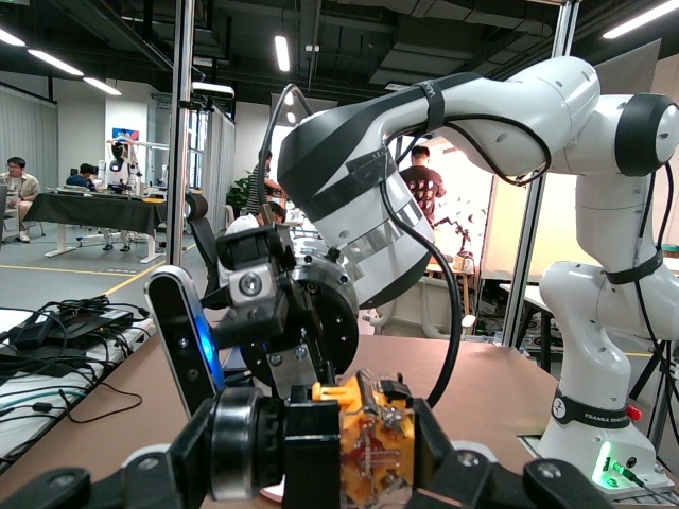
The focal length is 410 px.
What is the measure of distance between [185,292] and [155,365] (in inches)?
36.85

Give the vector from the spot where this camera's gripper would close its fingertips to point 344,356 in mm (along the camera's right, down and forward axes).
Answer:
(11, 16, 165)

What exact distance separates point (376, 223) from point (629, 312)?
540mm

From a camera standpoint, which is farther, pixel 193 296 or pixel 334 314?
pixel 334 314

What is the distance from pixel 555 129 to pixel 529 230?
3.412 ft

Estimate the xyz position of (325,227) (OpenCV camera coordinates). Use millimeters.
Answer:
(-17, -31, 400)

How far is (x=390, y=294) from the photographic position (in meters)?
0.41

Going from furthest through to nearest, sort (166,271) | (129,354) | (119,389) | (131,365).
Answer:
(129,354) → (131,365) → (119,389) → (166,271)

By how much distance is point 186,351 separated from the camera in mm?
234

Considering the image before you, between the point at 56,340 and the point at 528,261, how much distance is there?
1.46 metres

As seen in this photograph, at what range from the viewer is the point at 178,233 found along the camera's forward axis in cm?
128.9

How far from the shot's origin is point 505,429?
921 millimetres

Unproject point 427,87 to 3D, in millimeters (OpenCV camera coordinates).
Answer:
(92, -188, 447)

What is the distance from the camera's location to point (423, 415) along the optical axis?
0.14m

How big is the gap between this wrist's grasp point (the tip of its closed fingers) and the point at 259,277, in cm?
10.4

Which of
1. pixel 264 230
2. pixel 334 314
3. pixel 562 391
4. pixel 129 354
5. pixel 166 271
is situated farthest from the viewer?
pixel 129 354

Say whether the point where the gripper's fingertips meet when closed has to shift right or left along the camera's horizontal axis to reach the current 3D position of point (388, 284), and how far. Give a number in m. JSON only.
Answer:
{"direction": "right", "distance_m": 0.055}

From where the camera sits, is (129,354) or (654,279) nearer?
(654,279)

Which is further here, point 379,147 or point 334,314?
point 379,147

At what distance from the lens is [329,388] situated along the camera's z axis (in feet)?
0.46

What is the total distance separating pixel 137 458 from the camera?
112mm

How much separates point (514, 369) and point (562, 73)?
1.00 m

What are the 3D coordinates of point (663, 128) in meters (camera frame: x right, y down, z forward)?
(0.386, -0.157, 0.491)

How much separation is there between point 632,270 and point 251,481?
27.96 inches

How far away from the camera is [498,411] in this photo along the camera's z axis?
1.00 metres

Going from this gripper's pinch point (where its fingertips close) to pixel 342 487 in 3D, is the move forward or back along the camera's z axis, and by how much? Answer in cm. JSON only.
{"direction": "back", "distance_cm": 3.6}

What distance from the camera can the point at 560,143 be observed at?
0.49 metres
